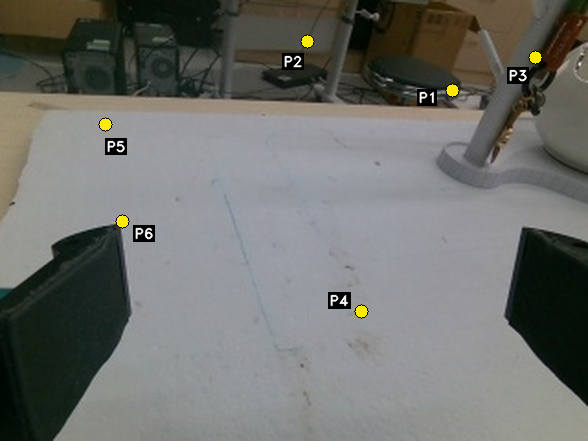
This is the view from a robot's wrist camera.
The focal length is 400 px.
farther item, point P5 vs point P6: point P5
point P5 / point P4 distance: 263 mm
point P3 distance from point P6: 316 mm
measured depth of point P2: 1952 mm
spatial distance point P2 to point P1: 930 mm
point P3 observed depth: 302 mm
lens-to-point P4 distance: 220 mm
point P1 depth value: 1277 mm
